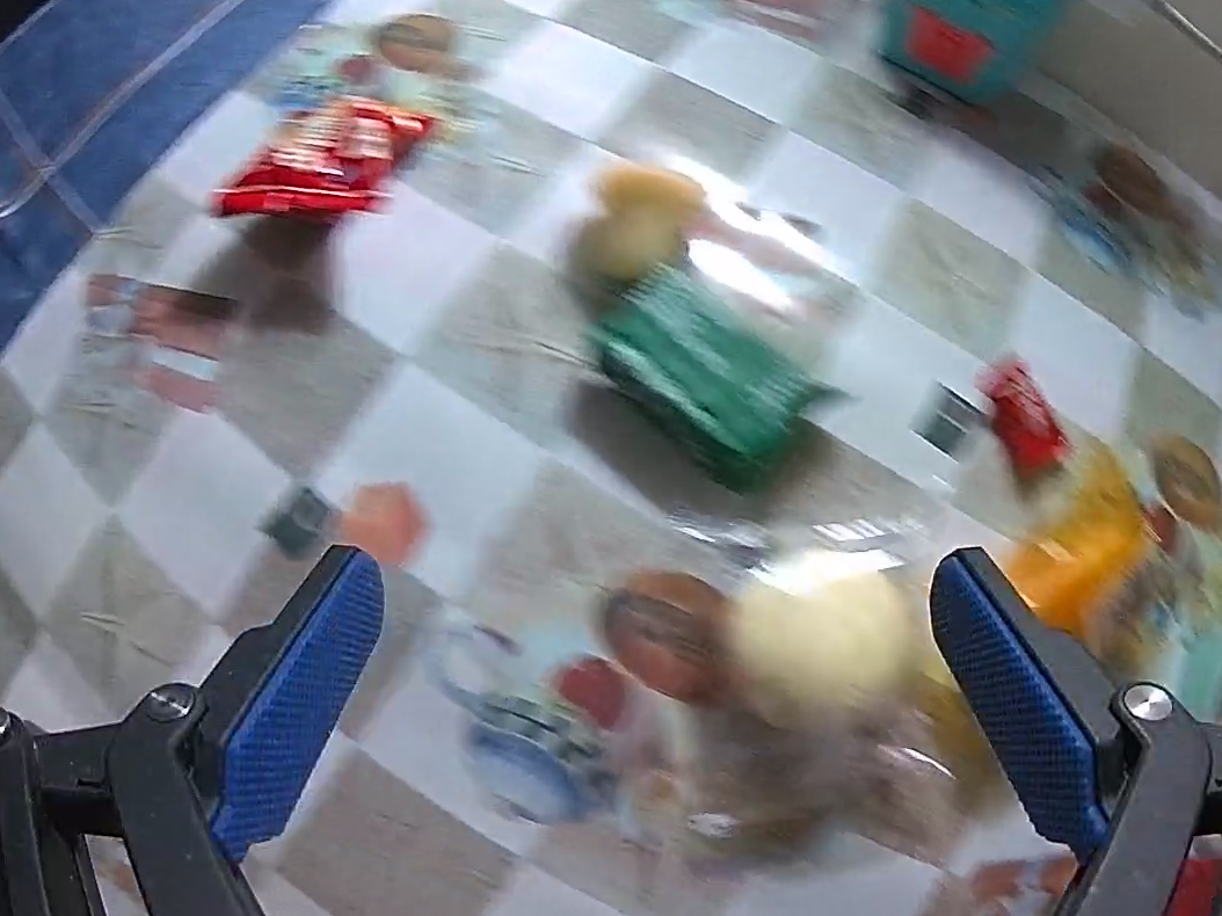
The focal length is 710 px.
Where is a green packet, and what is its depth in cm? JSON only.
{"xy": [728, 394], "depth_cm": 23.1}
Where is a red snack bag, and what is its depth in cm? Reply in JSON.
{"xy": [1025, 427], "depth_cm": 24.5}
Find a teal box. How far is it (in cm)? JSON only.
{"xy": [967, 13], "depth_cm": 28.4}
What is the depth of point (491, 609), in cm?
21.9
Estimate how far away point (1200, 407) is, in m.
0.271
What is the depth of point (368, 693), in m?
0.203
